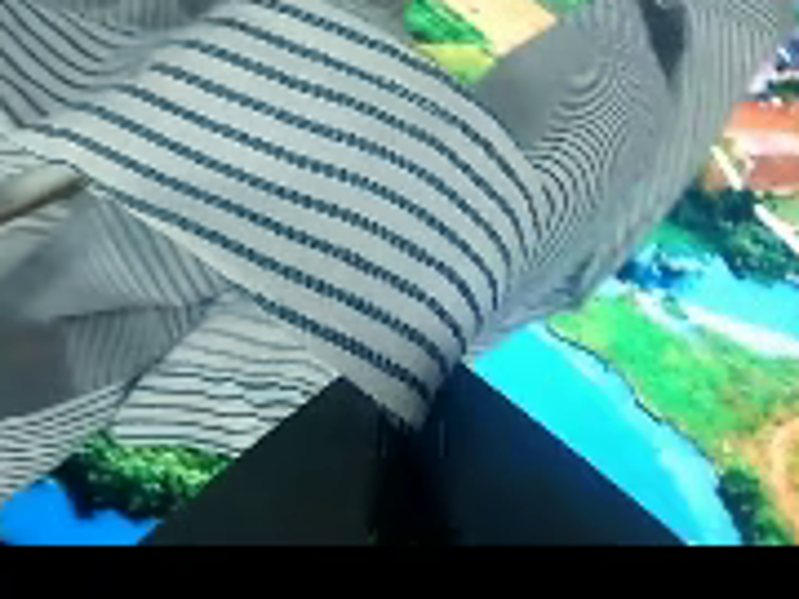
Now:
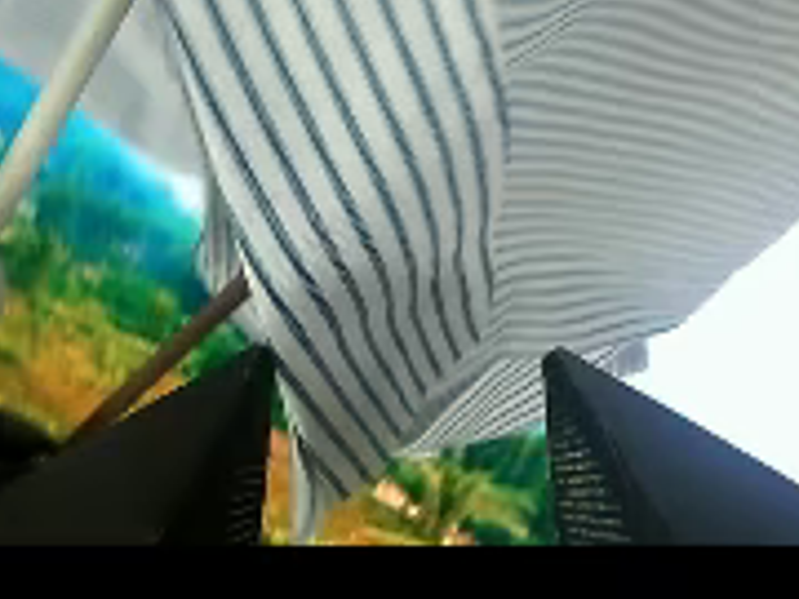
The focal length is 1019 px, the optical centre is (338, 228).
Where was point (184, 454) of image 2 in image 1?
on the gripper
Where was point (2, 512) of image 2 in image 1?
on the gripper
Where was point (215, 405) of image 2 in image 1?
on the gripper
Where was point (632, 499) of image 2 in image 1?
on the gripper
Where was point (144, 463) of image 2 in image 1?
on the gripper
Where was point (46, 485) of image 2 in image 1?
on the gripper
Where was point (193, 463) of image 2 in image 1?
on the gripper
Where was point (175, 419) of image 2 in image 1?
on the gripper
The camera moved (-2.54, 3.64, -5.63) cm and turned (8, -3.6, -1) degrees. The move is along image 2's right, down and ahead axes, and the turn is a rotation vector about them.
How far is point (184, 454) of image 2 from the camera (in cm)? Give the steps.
In image 1: it moves with the camera, so can't triangulate
Estimated depth ≈ 12.4 cm
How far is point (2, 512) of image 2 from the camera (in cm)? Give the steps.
In image 1: it moves with the camera, so can't triangulate
Estimated depth ≈ 10.7 cm
